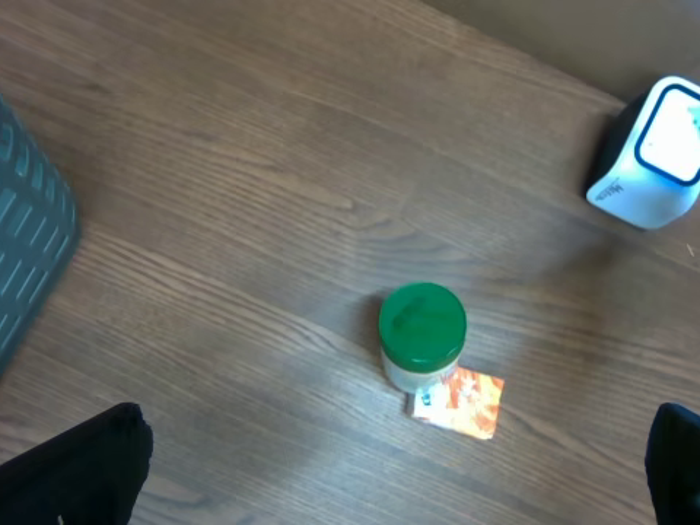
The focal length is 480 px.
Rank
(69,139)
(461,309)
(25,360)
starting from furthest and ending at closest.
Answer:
(69,139), (25,360), (461,309)

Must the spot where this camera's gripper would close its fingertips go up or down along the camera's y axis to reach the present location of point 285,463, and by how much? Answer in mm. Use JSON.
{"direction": "down", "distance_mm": 134}

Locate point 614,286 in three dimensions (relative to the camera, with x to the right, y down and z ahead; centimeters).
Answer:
(27.3, 2.5, 47.2)

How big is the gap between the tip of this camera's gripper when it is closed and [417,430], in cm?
34.6

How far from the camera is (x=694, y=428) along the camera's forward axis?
0.078m

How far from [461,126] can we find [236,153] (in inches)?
9.12

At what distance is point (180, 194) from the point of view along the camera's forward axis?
1.453 feet

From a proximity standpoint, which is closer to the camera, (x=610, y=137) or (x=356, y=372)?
(x=356, y=372)

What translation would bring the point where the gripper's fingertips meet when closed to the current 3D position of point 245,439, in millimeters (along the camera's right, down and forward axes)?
(-91, 114, 305)

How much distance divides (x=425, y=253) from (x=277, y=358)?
0.169 m

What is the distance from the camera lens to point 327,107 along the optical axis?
0.482 metres

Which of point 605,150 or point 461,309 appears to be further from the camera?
point 605,150

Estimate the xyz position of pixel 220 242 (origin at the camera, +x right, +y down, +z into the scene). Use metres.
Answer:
(-0.116, -0.018, 0.437)

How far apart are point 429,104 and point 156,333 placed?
34.7 cm

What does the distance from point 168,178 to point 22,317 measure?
162 mm

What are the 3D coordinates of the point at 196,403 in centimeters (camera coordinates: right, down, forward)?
(-12.8, 11.8, 40.3)

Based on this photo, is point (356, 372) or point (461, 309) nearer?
point (461, 309)

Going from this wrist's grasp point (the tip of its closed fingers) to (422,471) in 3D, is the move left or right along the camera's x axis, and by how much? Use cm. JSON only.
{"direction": "right", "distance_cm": 5.9}

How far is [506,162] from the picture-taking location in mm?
491

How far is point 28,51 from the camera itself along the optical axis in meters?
0.460

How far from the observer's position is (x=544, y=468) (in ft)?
1.381

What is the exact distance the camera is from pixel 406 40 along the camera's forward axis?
0.512 m

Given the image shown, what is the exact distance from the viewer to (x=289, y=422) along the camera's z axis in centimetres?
40.7

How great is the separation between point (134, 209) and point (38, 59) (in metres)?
0.176

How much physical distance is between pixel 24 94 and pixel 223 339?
0.293 metres

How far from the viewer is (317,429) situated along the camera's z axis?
0.408 m

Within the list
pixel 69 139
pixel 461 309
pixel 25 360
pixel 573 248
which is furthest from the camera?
pixel 573 248
